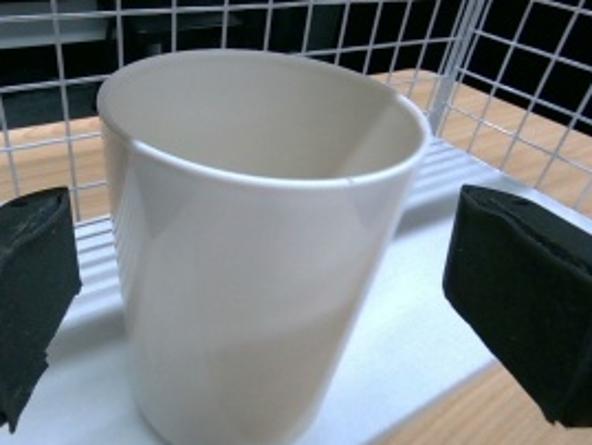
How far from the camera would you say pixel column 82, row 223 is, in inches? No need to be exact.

9

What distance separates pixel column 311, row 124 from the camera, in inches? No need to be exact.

6

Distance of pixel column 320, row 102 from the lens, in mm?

139

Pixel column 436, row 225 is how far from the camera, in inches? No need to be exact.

11

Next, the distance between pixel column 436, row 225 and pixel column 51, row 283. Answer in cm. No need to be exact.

24

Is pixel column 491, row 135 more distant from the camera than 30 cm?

Yes.

